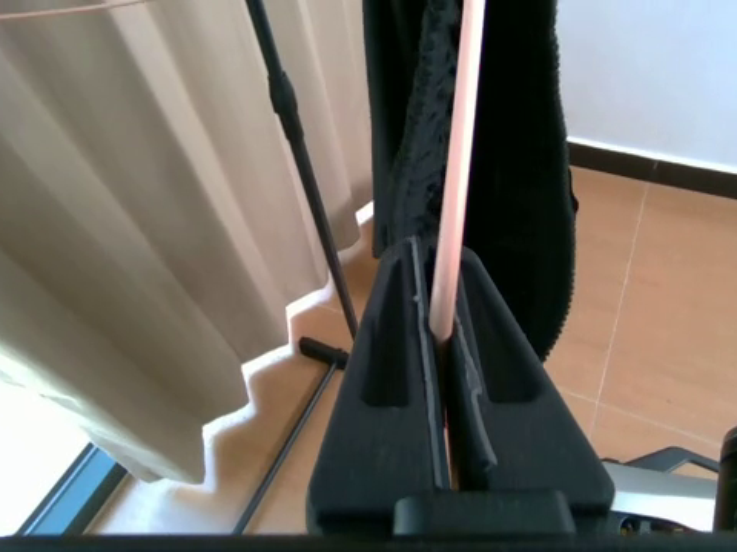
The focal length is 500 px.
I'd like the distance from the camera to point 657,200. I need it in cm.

Roughly 145.3 cm from the viewpoint.

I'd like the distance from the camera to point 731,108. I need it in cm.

Roughly 122.8 cm from the viewpoint.

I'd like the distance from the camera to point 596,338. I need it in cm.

Roughly 122.5 cm from the viewpoint.

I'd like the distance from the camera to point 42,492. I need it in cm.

Roughly 114.9 cm from the viewpoint.

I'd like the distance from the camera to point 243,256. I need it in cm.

Roughly 106.1 cm from the viewpoint.

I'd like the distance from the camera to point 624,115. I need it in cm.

Roughly 138.9 cm from the viewpoint.

